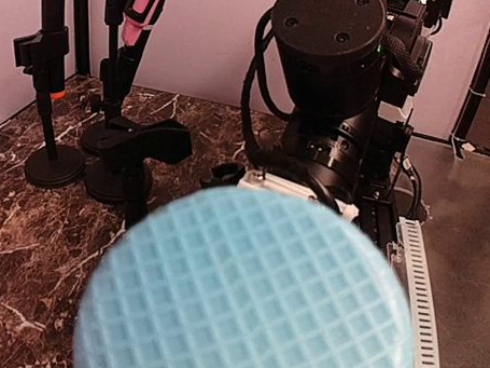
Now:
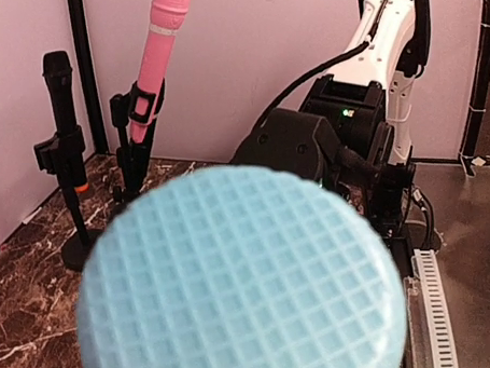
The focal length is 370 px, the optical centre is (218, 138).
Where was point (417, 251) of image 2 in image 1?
[402, 219]
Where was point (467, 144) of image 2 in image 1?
[461, 126]
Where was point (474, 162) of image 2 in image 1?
[464, 146]
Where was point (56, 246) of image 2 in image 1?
[20, 159]
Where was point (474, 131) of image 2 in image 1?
[470, 114]
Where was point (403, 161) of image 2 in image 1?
[403, 120]
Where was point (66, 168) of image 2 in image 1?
[44, 70]
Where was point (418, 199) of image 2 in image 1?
[407, 168]
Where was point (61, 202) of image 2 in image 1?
[33, 115]
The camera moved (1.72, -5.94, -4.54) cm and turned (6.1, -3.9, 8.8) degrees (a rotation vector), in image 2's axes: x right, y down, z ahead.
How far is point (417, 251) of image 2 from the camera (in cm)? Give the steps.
In image 1: (402, 219)
Lens distortion: too large to triangulate
Depth by eye ~ 57.6 cm
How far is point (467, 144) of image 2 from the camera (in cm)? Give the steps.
In image 1: (461, 126)
Lens distortion: too large to triangulate
Depth by eye ~ 78.4 cm
